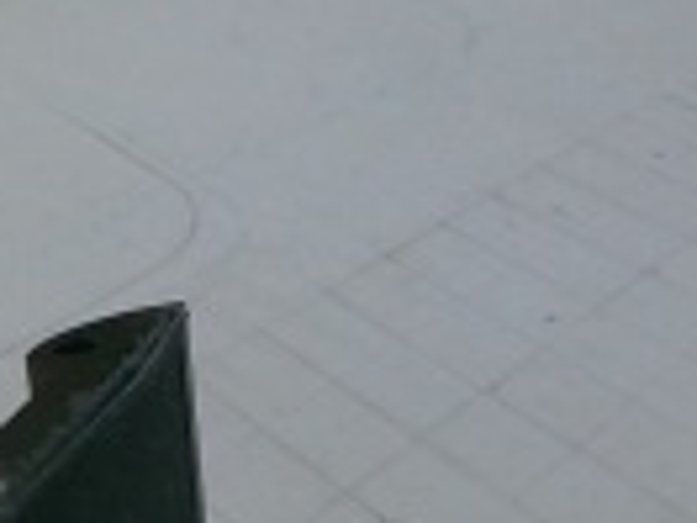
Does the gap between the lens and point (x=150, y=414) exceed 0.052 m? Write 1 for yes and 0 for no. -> 1
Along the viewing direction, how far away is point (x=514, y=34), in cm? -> Point (x=514, y=34) sits about 37.4 cm away.
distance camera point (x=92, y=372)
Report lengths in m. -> Roughly 0.091 m.
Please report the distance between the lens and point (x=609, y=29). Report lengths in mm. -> Point (x=609, y=29) sits about 377 mm away.
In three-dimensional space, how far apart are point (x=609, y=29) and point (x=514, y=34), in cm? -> Estimated: 3.3 cm.
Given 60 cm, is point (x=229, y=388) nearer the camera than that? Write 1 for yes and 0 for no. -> 1
